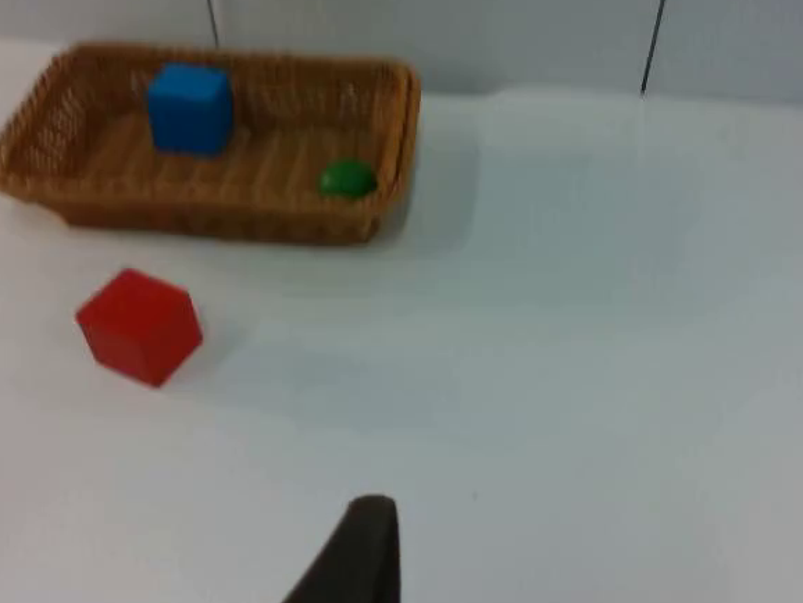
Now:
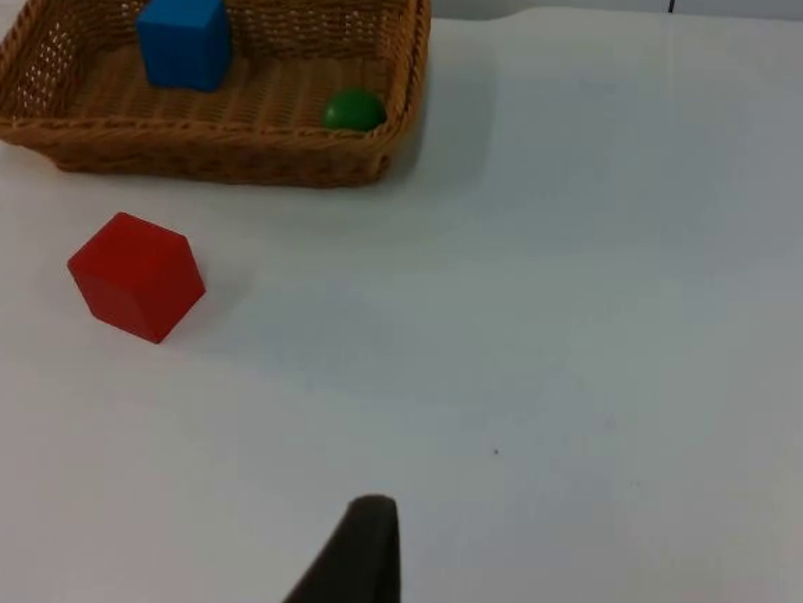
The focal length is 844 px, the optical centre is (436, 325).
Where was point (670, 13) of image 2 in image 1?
[642, 94]
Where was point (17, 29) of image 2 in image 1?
[33, 97]
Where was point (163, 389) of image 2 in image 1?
[161, 432]
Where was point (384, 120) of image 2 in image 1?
[375, 187]
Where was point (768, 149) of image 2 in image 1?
[729, 221]
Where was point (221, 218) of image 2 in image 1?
[220, 274]
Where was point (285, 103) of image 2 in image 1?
[283, 169]
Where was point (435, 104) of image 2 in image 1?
[422, 174]
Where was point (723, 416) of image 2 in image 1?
[686, 464]
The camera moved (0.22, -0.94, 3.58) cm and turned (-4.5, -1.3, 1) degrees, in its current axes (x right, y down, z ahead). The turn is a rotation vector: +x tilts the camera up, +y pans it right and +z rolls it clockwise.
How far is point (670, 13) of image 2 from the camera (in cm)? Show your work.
In image 1: (642, 94)
Lens distortion: small
Without the rotation = (642, 94) rotated by (4.5, 1.3, -1) degrees = (663, 16)
Shift in x = 663 - 670 = -7 px, too small to triangulate
Depth ≈ 73.0 cm
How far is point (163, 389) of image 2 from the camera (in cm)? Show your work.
In image 1: (161, 432)
Lens distortion: small
Without the rotation = (161, 432) rotated by (4.5, 1.3, -1) degrees = (185, 369)
Shift in x = 185 - 163 = 22 px
Pixels from centre = 185 - 436 = -251 px
Depth = (focal length · move right - pixels from centre · move ahead) / shift = (844 · 0.22 - (-251) · 3.58) / 22 = (185.68 - (-898.58)) / 22 = 1084.26 / 22 = 49.3 cm
